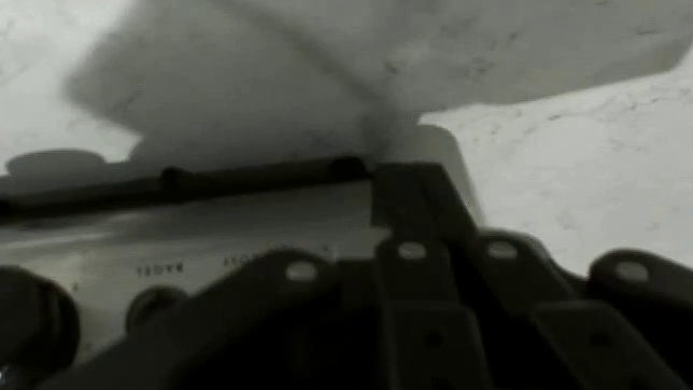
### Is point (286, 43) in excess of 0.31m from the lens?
nope

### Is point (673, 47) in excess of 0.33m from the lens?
nope

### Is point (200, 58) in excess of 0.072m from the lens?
yep

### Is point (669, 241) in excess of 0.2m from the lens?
yep

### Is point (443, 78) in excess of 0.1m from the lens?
yep

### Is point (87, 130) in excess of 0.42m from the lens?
nope

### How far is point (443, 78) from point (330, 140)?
0.04m

